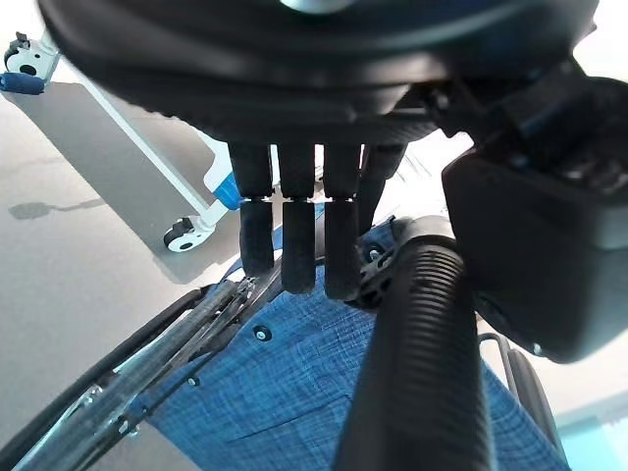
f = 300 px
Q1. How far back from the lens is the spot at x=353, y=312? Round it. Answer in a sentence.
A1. The depth is 6 inches.

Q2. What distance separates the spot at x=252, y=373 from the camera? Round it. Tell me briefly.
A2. Roughly 8 inches.

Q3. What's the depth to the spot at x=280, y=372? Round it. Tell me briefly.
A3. 7 inches.

